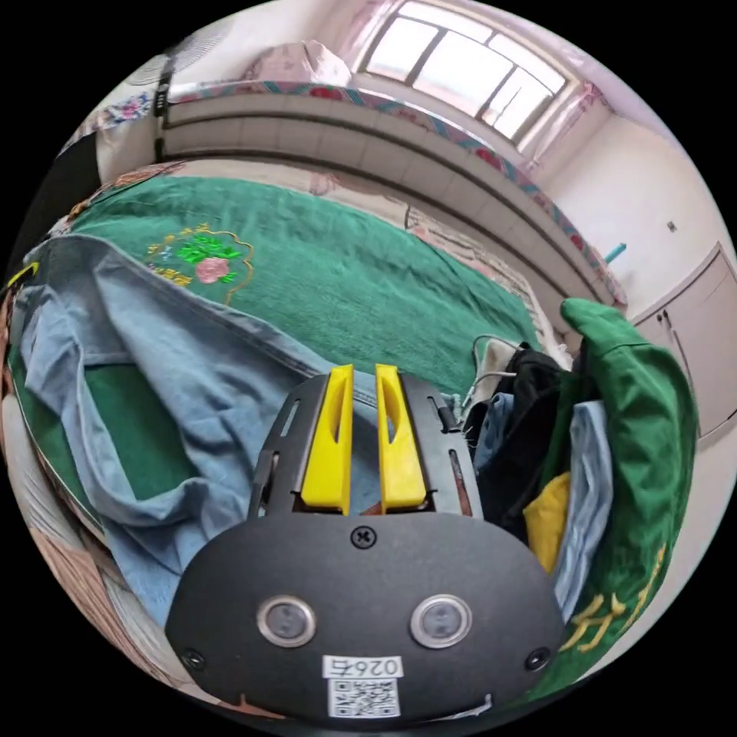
Depth of the surface at <552, 308> from the viewer? Answer: 204.2 cm.
Depth of the surface at <454, 380> from the viewer? Answer: 48.4 cm.
Depth of the surface at <190, 279> from the viewer? Answer: 35.4 cm.
Depth of the surface at <412, 292> from the viewer? Answer: 53.8 cm.
Depth of the surface at <394, 350> from the viewer? Answer: 45.5 cm.
Depth of the surface at <378, 314> from the viewer? Answer: 47.4 cm.
From the camera, how far is the surface at <289, 238>? Answer: 47.6 cm.
